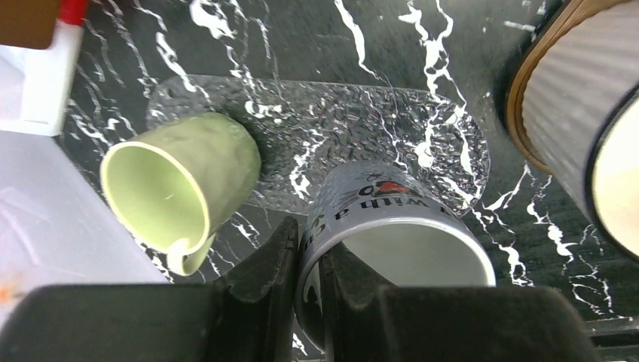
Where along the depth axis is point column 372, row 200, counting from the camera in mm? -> Somewhere near 112 mm.
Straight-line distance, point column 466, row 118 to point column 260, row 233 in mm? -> It comes to 214 mm.
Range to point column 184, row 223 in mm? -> That's 260 mm.
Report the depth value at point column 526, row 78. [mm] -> Looks like 176 mm.
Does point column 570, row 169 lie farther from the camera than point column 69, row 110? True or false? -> False
